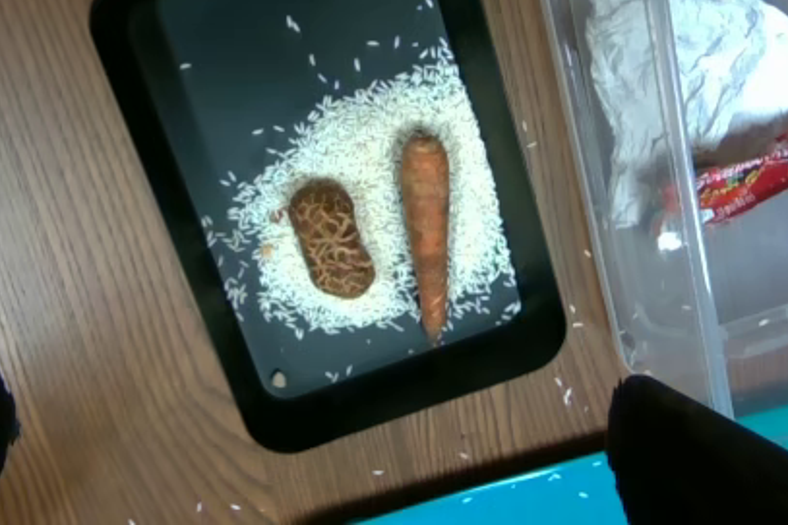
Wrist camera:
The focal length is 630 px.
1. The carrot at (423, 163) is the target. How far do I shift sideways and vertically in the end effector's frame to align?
5.9 cm to the right, 6.8 cm down
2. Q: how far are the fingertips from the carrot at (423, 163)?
25.1 cm
